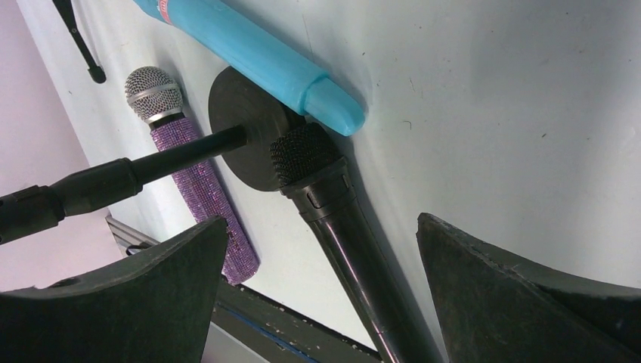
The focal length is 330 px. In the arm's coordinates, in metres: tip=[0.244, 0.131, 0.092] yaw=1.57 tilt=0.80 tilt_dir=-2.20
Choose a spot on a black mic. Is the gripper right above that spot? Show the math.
Black mic: at (310, 162)
Where the gripper would land: (404, 167)
Gap right in the image ≈ -0.045 m
Gap up in the image ≈ 0.004 m
Image right, in the arm's axes = (cos(yaw), sin(yaw)) = (cos(1.57), sin(1.57)) = (0.001, 1.000)
Image up, in the arm's axes = (-sin(yaw), cos(yaw)) = (-1.000, 0.001)
Move = gap right × image right + gap up × image up = -0.045 × (0.001, 1.000) + 0.004 × (-1.000, 0.001) = (-0.004, -0.045) m
Goal = tip + move = (0.244, 0.131) + (-0.004, -0.045) = (0.240, 0.086) m
Length of the move = √((-0.004)² + (-0.045)²) = 0.045 m
Lined up (within 0.02 m)? 0.045 ≥ 0.02, so no
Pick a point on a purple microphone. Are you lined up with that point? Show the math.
Purple microphone: at (152, 90)
Where the gripper would land: (404, 167)
Gap right in the image ≈ -0.245 m
Gap up in the image ≈ 0.027 m
Image right, in the arm's axes = (cos(yaw), sin(yaw)) = (cos(1.57), sin(1.57)) = (0.001, 1.000)
Image up, in the arm's axes = (-sin(yaw), cos(yaw)) = (-1.000, 0.001)
Move = gap right × image right + gap up × image up = -0.245 × (0.001, 1.000) + 0.027 × (-1.000, 0.001) = (-0.027, -0.245) m
Goal = tip + move = (0.244, 0.131) + (-0.027, -0.245) = (0.217, -0.114) m
Length of the move = √((-0.027)² + (-0.245)²) = 0.246 m
Lined up (within 0.02 m)? 0.246 ≥ 0.02, so no
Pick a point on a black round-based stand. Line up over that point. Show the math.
Black round-based stand: at (243, 106)
Where the gripper would land: (404, 167)
Gap right in the image ≈ -0.128 m
Gap up in the image ≈ 0.025 m
Image right, in the arm's axes = (cos(yaw), sin(yaw)) = (cos(1.57), sin(1.57)) = (0.001, 1.000)
Image up, in the arm's axes = (-sin(yaw), cos(yaw)) = (-1.000, 0.001)
Move = gap right × image right + gap up × image up = -0.128 × (0.001, 1.000) + 0.025 × (-1.000, 0.001) = (-0.025, -0.128) m
Goal = tip + move = (0.244, 0.131) + (-0.025, -0.128) = (0.219, 0.003) m
Length of the move = √((-0.025)² + (-0.128)²) = 0.130 m
Lined up before the move (within 0.02 m)? 0.130 ≥ 0.02, so no
